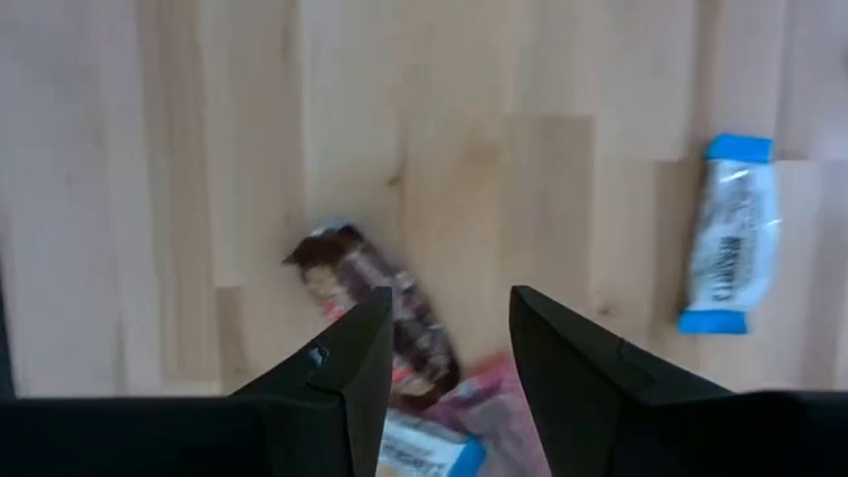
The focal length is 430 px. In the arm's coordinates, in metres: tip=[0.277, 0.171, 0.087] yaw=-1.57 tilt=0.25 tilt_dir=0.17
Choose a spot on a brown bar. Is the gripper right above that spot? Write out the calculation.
Brown bar: at (416, 326)
Going straight down, the gripper lands at: (453, 253)
Gap right in the image ≈ -0.017 m
Gap up in the image ≈ -0.033 m
Image right, in the arm's axes = (cos(yaw), sin(yaw)) = (cos(-1.57), sin(-1.57)) = (0.001, -1.000)
Image up, in the arm's axes = (-sin(yaw), cos(yaw)) = (1.000, 0.001)
Move = gap right * image right + gap up * image up = -0.017 * (0.001, -1.000) + (-0.033) * (1.000, 0.001) = (-0.033, 0.017) m
New position = tip + move = (0.277, 0.171) + (-0.033, 0.017) = (0.244, 0.188) m
Distance to move = sqrt((-0.033)^2 + 0.017^2) = 0.037 m
Lined up (within 0.02 m)? 0.037 >= 0.02, so no
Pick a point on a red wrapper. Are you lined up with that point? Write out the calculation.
Red wrapper: at (484, 390)
Going straight down, the gripper lands at: (453, 253)
Gap right in the image ≈ 0.016 m
Gap up in the image ≈ -0.068 m
Image right, in the arm's axes = (cos(yaw), sin(yaw)) = (cos(-1.57), sin(-1.57)) = (0.001, -1.000)
Image up, in the arm's axes = (-sin(yaw), cos(yaw)) = (1.000, 0.001)
Move = gap right * image right + gap up * image up = 0.016 * (0.001, -1.000) + (-0.068) * (1.000, 0.001) = (-0.068, -0.016) m
New position = tip + move = (0.277, 0.171) + (-0.068, -0.016) = (0.209, 0.155) m
Distance to move = sqrt((-0.068)^2 + (-0.016)^2) = 0.070 m
Lined up (within 0.02 m)? 0.070 >= 0.02, so no
